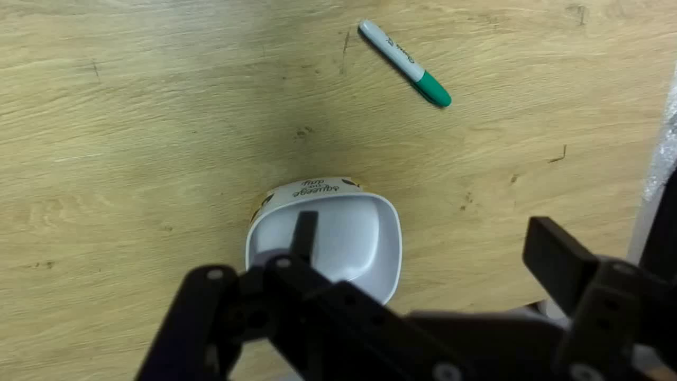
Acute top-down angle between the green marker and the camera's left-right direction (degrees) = 39
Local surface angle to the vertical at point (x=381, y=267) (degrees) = 14
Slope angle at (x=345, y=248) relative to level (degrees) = 2
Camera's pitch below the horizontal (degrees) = 62
